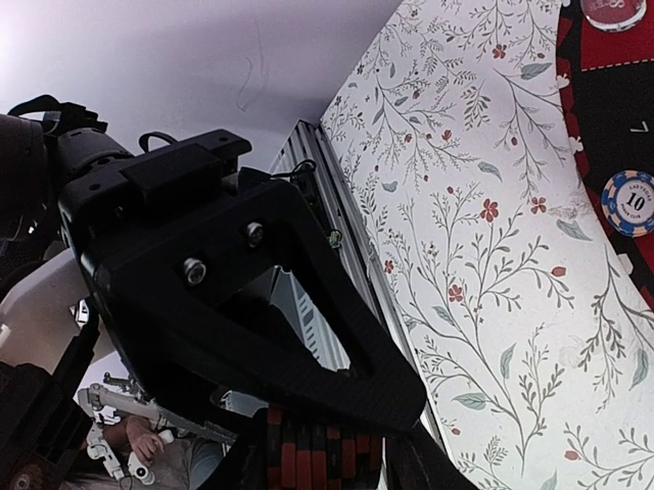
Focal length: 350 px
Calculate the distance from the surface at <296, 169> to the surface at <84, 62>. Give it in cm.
41.7 cm

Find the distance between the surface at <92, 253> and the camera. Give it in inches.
2.8 in

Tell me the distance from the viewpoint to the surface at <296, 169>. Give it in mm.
559 mm

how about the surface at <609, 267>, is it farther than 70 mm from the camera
Yes

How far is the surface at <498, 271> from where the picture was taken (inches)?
10.1 in

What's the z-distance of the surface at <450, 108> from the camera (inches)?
12.8 in

